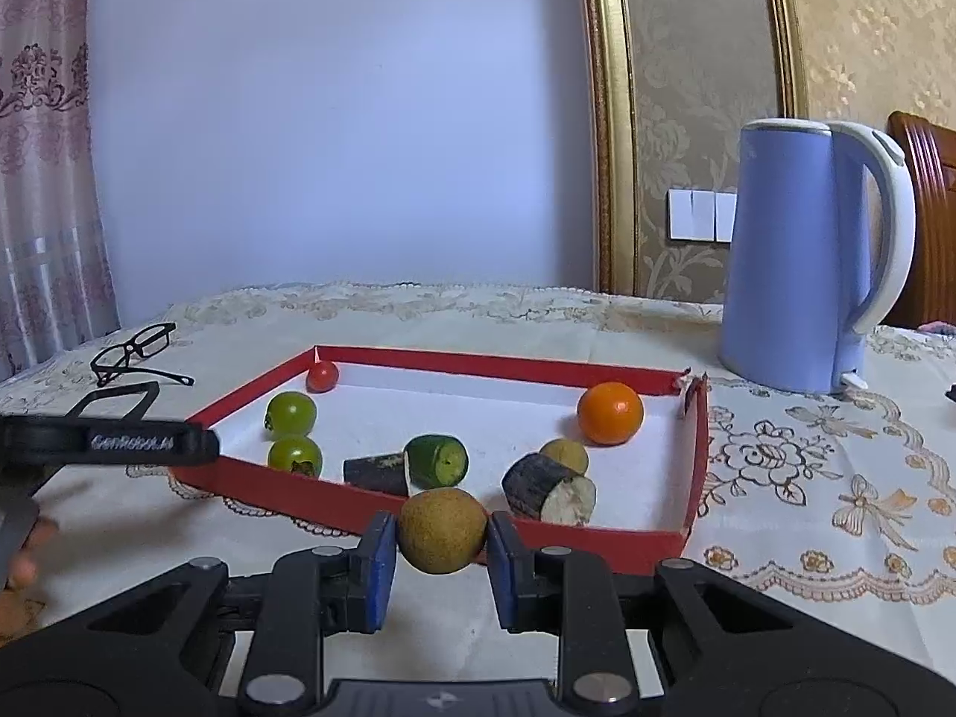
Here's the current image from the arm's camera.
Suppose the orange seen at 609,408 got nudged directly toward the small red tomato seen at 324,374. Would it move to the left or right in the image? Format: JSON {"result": "left"}
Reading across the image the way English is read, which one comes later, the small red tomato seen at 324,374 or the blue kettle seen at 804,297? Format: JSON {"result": "the blue kettle"}
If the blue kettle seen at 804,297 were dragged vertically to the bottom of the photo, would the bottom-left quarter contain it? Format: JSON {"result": "no"}
